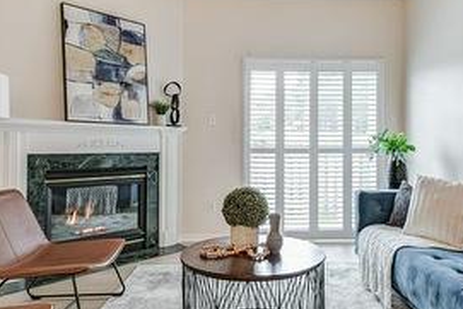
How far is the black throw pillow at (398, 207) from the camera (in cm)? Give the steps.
Endpoints: (406, 181), (395, 227)
Physical size ≈ 37.0 cm
Apparent size = √((406 - 395)² + (227 - 181)²) = 47 px
Focal length ≈ 420 px
Distance = focal length × physical size / apparent size = 420 × 37.0 / 47 = 330.6 cm
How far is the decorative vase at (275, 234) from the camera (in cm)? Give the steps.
Endpoints: (277, 212), (271, 256)
Physical size ≈ 24.9 cm
Apparent size = √((277 - 271)² + (256 - 212)²) = 44 px
Distance = focal length × physical size / apparent size = 420 × 24.9 / 44 = 237.7 cm
